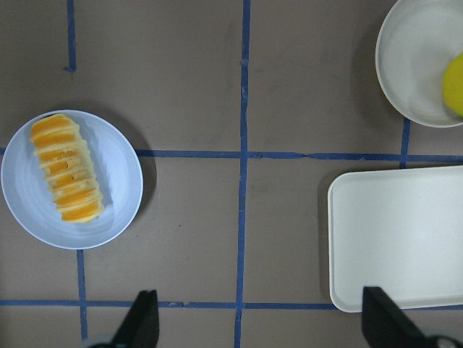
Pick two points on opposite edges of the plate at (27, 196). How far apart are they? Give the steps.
True span ≈ 20.0 cm
Edge pixels: (71, 110), (71, 249)
Span in the image = 249 − 110 = 139 px
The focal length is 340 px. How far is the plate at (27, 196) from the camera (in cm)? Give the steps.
Distance = focal length × true span / span in the image = 340 × 20.0 / 139 = 48.9 cm
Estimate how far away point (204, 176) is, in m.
0.50
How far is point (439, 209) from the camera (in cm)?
50.7
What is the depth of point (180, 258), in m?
0.52
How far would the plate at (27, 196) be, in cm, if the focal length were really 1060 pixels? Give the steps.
Distance = focal length × true span / span in the image = 1060 × 20.0 / 139 = 152.5 cm
